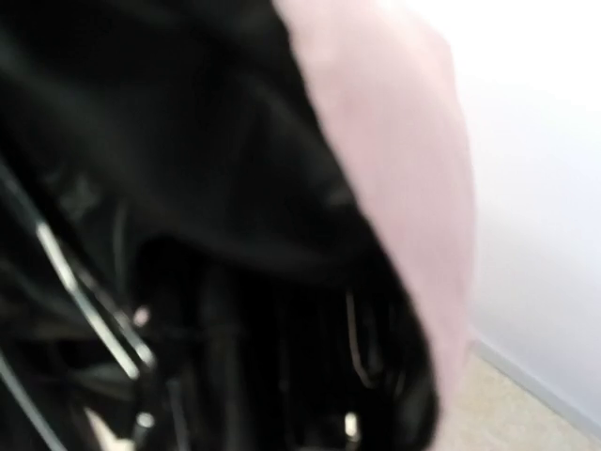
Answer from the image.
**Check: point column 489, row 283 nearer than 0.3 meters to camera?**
no

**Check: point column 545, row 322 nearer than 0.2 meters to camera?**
no

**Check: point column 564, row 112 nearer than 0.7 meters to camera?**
yes

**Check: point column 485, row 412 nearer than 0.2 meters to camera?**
no

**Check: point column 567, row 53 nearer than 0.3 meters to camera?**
no

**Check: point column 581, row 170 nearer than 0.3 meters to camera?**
no

